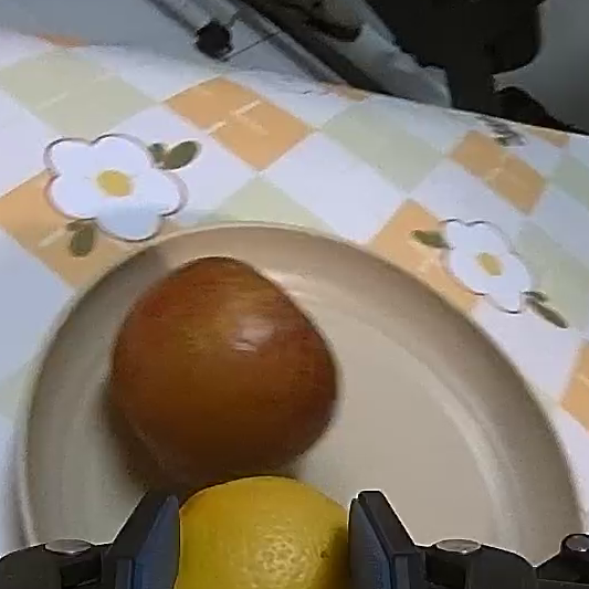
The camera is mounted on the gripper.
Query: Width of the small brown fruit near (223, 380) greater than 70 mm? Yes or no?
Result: No.
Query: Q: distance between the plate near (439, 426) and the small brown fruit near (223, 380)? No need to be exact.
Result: Roughly 117 mm.
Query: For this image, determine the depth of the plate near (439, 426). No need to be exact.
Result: Roughly 302 mm.
